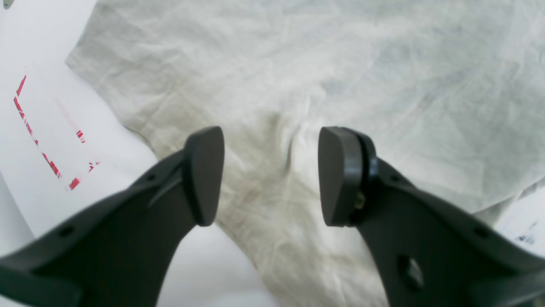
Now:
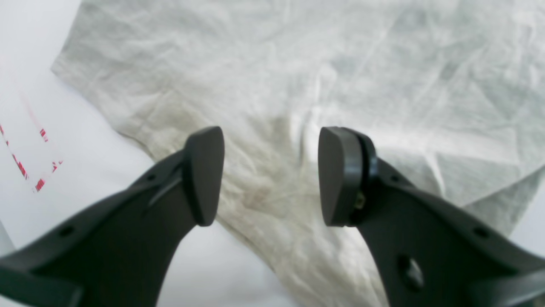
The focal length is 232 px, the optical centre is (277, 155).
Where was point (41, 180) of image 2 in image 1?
[75, 179]
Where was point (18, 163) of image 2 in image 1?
[50, 162]
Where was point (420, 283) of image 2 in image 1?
on the gripper
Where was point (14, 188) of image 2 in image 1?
[49, 186]
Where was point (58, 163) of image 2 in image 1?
[94, 163]
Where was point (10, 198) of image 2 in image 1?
[45, 195]
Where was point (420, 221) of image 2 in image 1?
on the gripper
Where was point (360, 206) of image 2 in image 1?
on the gripper
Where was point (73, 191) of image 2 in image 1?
[108, 191]
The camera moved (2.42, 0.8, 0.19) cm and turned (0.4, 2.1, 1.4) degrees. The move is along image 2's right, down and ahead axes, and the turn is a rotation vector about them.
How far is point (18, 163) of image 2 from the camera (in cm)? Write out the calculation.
Match in image 1: (50, 162)
Lens distortion: too large to triangulate
Estimated depth ≈ 27.8 cm
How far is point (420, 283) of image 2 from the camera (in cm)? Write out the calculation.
Match in image 1: it moves with the camera, so can't triangulate
Estimated depth ≈ 6.6 cm
